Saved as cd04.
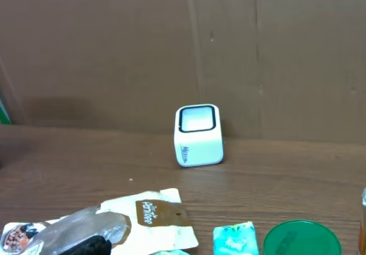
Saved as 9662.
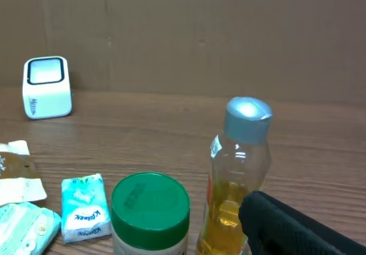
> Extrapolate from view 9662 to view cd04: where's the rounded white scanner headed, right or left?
right
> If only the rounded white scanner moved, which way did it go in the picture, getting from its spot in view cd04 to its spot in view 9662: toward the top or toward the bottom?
toward the top
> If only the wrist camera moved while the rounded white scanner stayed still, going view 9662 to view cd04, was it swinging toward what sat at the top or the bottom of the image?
the top
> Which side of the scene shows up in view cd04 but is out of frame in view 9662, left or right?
left
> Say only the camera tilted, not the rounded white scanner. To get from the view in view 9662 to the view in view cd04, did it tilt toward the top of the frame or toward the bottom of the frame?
toward the top of the frame
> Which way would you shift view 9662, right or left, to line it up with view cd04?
right
